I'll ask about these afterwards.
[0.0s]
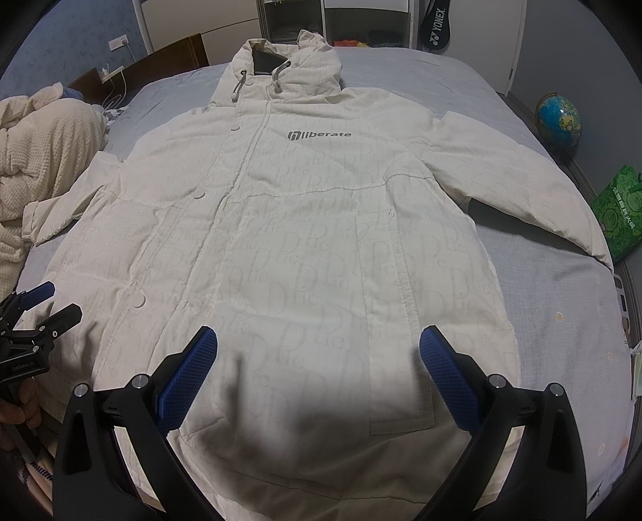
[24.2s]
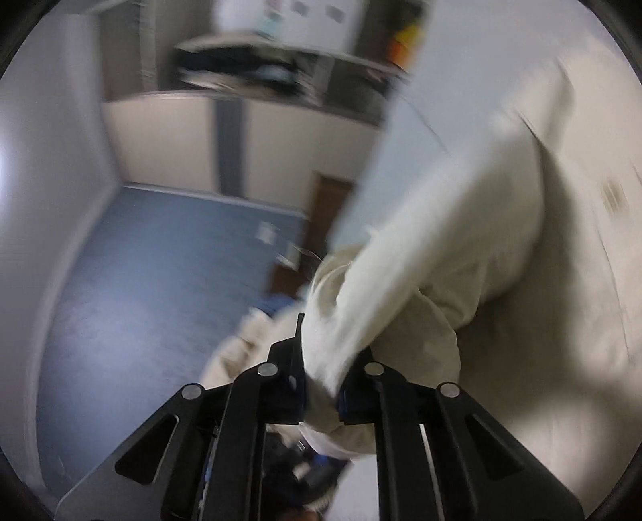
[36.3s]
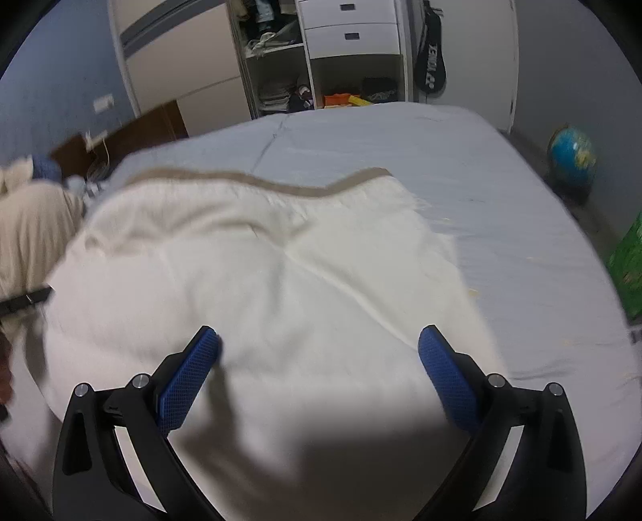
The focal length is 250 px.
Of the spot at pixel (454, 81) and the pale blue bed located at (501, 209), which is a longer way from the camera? the spot at pixel (454, 81)
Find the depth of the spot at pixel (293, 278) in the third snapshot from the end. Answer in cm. 17.3 centimeters
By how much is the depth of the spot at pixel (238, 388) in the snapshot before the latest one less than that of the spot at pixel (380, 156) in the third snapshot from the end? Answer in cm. 18.5 centimeters
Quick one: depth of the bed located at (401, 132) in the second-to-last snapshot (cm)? 66.0 centimeters
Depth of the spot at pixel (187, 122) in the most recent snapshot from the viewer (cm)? 126.4 centimeters
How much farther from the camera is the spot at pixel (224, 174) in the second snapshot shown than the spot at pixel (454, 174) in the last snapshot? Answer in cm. 140.1 centimeters
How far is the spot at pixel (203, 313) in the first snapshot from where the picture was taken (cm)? 16.6 centimeters
